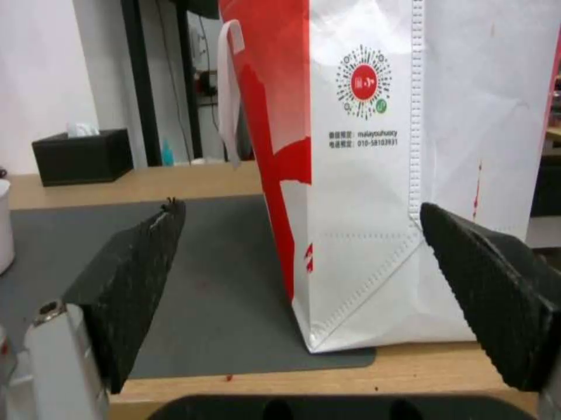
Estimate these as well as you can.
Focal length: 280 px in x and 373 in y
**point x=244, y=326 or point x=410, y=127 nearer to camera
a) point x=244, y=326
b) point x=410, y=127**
b)

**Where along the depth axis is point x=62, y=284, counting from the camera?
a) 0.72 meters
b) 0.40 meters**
b)

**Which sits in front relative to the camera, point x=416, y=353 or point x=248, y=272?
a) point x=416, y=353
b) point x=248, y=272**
a)

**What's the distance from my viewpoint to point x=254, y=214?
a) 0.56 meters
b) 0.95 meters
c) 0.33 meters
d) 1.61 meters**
a)

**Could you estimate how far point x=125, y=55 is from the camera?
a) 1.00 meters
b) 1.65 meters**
a)

